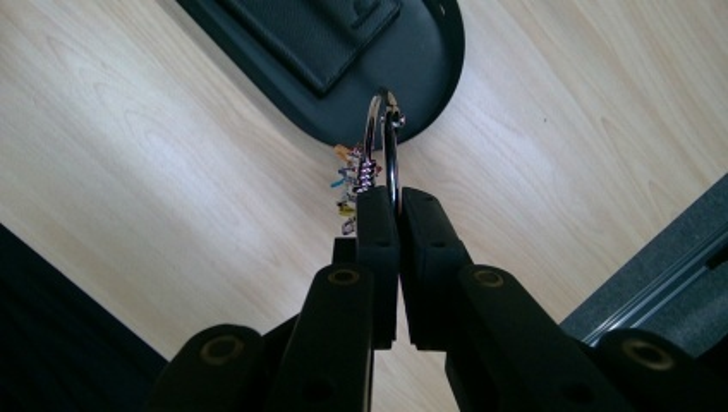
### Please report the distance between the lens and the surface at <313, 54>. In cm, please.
28.1cm

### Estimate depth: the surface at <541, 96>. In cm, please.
31.8cm

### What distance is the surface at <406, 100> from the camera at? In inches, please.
12.1in

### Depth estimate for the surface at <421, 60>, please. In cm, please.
30.4cm

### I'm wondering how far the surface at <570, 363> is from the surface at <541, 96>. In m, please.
0.316m

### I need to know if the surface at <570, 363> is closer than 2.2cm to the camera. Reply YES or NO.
NO

